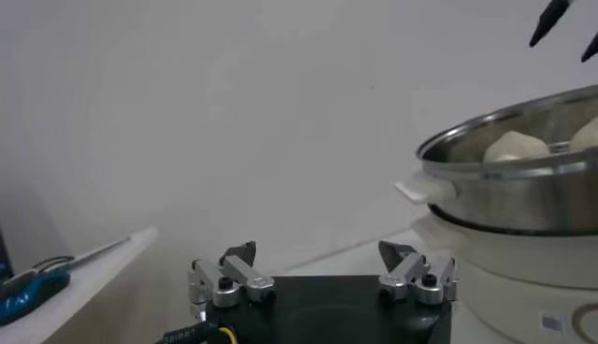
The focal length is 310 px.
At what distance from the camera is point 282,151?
2.167 ft

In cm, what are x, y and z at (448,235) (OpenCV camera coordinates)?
(16.6, 6.4, 33.9)

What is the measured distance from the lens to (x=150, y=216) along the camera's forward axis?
0.670 m

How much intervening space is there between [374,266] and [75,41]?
73.8 centimetres

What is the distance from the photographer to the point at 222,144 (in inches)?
25.69

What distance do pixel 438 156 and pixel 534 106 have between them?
0.567 ft

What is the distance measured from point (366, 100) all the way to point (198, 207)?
428mm

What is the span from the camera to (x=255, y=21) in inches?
24.26

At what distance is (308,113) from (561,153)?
0.462 m

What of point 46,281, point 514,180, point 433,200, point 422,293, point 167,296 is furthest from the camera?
point 167,296

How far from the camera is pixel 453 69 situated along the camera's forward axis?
64.2 cm

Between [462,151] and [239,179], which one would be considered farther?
[239,179]

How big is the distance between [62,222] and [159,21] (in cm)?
47.4

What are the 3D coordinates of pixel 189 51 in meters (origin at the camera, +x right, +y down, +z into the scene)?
(-0.222, -0.253, 0.620)

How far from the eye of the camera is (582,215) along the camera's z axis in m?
0.246

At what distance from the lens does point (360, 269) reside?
601 mm

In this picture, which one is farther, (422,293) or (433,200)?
(433,200)

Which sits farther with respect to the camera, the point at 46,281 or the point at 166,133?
the point at 166,133

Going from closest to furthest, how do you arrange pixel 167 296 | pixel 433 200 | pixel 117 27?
pixel 433 200
pixel 117 27
pixel 167 296

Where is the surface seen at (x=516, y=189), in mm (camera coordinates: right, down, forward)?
(192, 11, 270)

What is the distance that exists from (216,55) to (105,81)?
0.233m

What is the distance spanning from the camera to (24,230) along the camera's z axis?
660mm

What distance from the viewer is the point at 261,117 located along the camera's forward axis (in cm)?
64.7
